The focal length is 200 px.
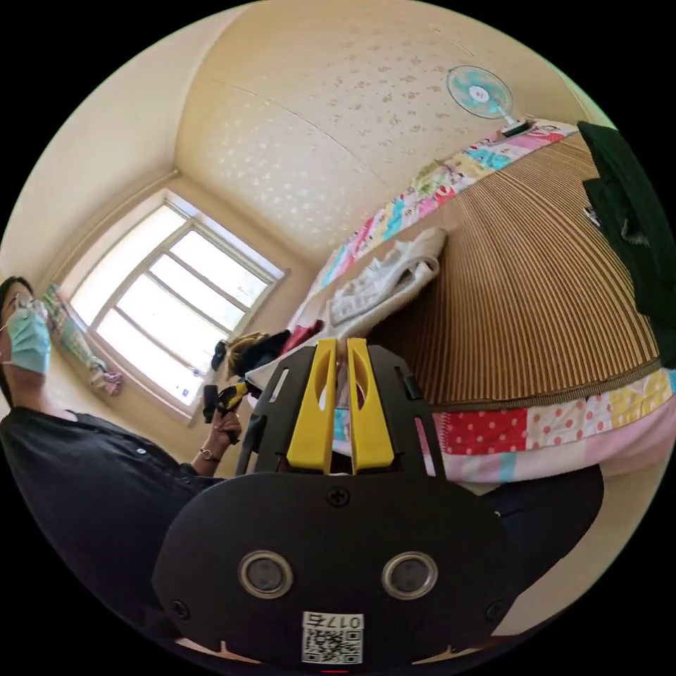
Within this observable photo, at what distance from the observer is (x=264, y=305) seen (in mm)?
2213

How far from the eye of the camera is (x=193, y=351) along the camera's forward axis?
6.139 ft

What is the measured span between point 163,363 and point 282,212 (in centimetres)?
217.5

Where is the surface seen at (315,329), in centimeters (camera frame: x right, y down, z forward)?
(-10.6, -8.6, 98.1)

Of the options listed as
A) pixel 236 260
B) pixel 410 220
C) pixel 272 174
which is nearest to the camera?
pixel 410 220

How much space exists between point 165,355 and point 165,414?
2.066 ft

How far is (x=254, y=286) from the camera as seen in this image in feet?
7.81

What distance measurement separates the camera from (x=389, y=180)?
1346 millimetres

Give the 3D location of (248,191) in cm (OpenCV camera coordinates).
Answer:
(-106.0, -184.3, 179.3)

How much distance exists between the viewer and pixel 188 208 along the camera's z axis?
1828 mm

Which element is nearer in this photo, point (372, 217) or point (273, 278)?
point (372, 217)

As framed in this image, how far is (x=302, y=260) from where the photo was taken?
2.50 m

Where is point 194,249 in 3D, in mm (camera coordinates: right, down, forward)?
(-1858, -1261, 2003)

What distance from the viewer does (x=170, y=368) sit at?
66.66 inches

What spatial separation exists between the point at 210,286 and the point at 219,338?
0.66 metres

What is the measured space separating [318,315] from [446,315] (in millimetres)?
911

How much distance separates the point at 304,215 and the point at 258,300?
3.819ft

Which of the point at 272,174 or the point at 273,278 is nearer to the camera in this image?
the point at 272,174

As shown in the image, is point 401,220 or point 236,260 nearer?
point 401,220

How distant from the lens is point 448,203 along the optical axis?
68.3cm

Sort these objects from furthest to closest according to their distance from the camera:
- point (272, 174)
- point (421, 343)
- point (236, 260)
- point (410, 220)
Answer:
point (236, 260) → point (272, 174) → point (410, 220) → point (421, 343)

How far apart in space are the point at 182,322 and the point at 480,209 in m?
2.64

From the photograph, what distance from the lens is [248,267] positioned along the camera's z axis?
234.1cm
